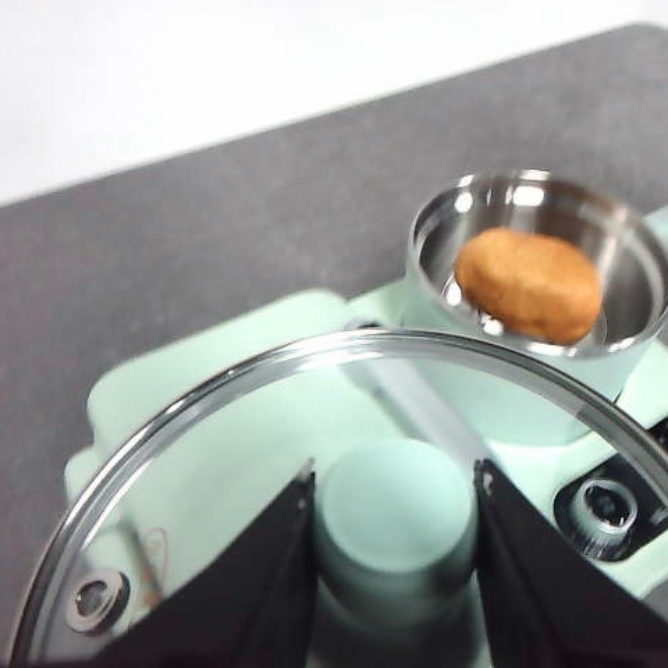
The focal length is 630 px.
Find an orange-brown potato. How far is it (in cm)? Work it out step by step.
Position in the image: (528, 285)
Edges: (454, 270), (603, 305)
Size in the image = sqrt((603 - 454)^2 + (305 - 270)^2) = 153 px
Real size ≈ 9.2 cm
Distance from the camera = focal length * real size / size in the image = 630 * 9.2 / 153 = 37.9 cm
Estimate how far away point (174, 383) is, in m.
0.362
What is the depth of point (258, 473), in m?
0.172
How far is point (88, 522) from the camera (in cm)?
14.5
